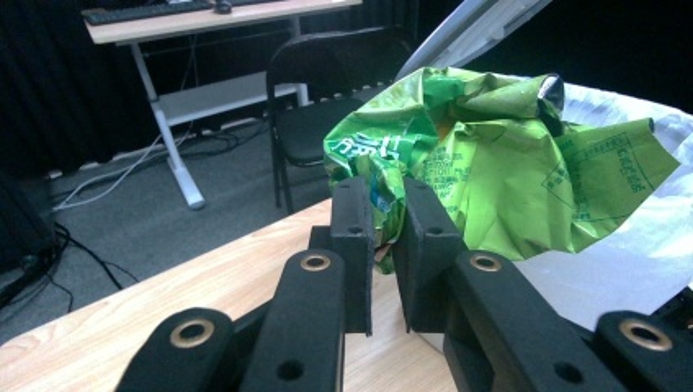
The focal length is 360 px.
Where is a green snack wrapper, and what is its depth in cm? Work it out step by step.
Pixel: (540, 180)
Edge pixels: (325, 154), (666, 176)
Apparent size = √((666 - 325)² + (176 - 154)²) = 342 px
True size ≈ 11.0 cm
Distance from the camera = focal length · true size / apparent size = 360 · 11.0 / 342 = 11.6 cm
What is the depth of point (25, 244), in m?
1.275
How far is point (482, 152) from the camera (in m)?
0.137
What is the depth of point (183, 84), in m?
1.766
